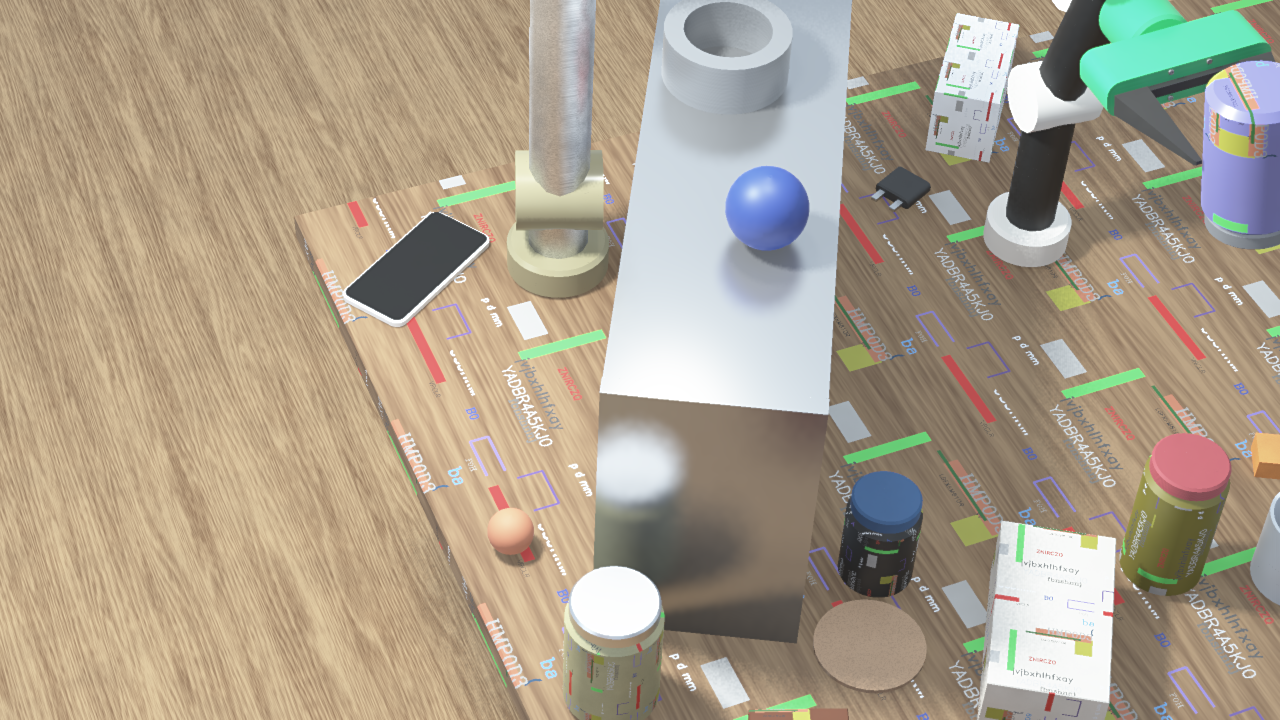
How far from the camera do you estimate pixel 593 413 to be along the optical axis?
212.1 cm

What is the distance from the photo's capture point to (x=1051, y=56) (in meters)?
2.108

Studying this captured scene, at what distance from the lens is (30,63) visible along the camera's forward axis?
145.72 inches

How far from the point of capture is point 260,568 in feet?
9.874

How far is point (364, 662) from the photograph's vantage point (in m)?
2.912

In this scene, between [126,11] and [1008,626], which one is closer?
[1008,626]

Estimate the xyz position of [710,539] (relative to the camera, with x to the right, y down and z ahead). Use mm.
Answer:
(56, 142, 1864)

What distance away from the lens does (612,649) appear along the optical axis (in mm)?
1805

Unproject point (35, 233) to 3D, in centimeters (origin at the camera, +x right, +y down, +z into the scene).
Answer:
(-88.3, -18.5, 343.0)

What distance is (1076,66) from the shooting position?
209.3 centimetres

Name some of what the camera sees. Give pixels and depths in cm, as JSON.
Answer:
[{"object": "ball", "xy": [510, 531], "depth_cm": 197.5}, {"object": "jar", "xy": [880, 534], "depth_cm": 192.5}]

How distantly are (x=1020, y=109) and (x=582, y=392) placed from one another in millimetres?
482

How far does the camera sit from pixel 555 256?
7.246ft

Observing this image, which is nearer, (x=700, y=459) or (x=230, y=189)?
(x=700, y=459)

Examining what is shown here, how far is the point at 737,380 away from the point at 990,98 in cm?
68.4

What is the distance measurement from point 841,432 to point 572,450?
9.59 inches

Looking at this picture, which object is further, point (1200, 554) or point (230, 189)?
point (230, 189)

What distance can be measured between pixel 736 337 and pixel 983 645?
0.364m
